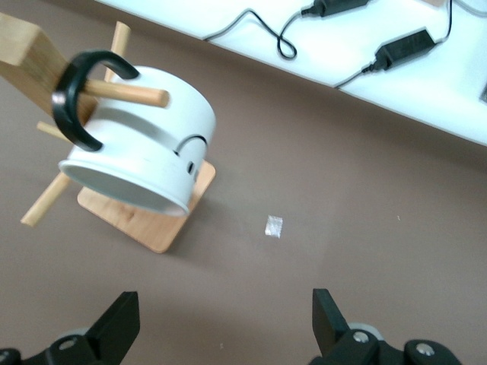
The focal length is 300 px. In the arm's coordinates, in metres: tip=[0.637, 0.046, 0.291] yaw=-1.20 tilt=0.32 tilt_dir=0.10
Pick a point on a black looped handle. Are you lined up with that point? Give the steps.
Black looped handle: at (71, 83)
Going straight down, the gripper lands at: (223, 268)
Gap right in the picture ≈ -0.085 m
Gap up in the picture ≈ 0.116 m
Picture right, in the arm's axes = (cos(yaw), sin(yaw)) = (cos(-1.20), sin(-1.20)) = (0.362, -0.932)
Picture up, in the arm's axes = (-sin(yaw), cos(yaw)) = (0.932, 0.362)
Move = gap right × picture right + gap up × picture up = -0.085 × (0.362, -0.932) + 0.116 × (0.932, 0.362) = (0.077, 0.121) m
New position = tip + move = (0.637, 0.046) + (0.077, 0.121) = (0.714, 0.167) m
Distance to move = √(0.077² + 0.121²) = 0.143 m
Lined up (within 0.02 m)? 0.143 ≥ 0.02, so no
